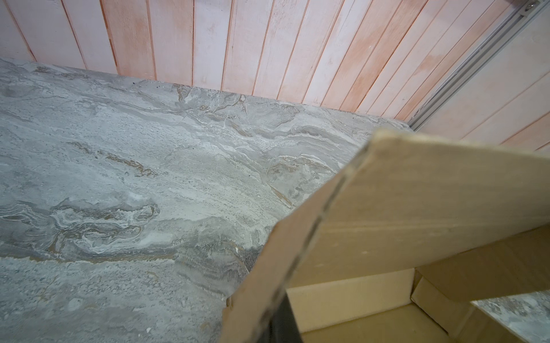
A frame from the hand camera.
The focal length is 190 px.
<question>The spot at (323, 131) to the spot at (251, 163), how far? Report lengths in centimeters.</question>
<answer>~23.7 centimeters</answer>
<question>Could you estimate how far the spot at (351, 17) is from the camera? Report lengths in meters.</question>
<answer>0.423 meters or so.</answer>
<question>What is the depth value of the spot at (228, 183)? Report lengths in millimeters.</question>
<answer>311 millimeters from the camera.</answer>
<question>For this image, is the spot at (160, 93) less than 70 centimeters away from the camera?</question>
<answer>yes</answer>
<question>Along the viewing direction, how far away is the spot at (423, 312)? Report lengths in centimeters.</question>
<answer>Roughly 25.4 centimeters.</answer>
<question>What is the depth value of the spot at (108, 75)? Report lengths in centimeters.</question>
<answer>It's roughly 36.8 centimeters from the lens.</answer>
